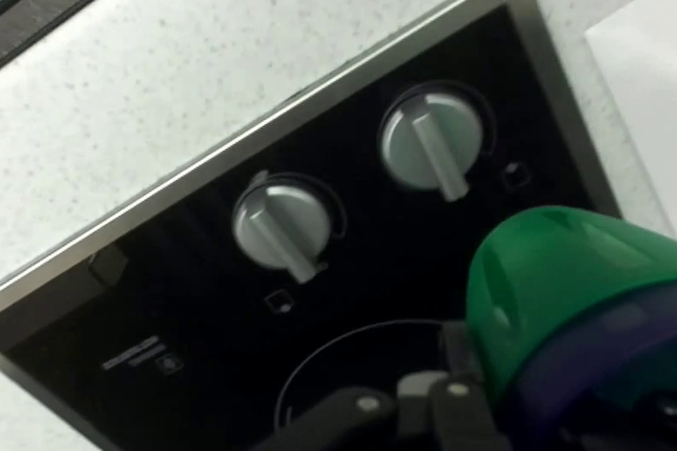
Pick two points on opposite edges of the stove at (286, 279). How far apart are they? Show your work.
True span ≈ 30.0 cm
Edge pixels: (65, 420), (572, 99)
Span in pixels = √((572 - 65)² + (420 - 99)²) = 600 px
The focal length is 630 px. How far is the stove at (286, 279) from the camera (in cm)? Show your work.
Distance from the camera = focal length · true span / span in pixels = 630 · 30.0 / 600 = 31.5 cm
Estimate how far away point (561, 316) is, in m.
0.130
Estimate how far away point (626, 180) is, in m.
0.291
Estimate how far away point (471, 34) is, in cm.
24.4
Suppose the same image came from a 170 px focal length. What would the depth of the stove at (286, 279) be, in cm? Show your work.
Distance from the camera = focal length · true span / span in pixels = 170 · 30.0 / 600 = 8.5 cm
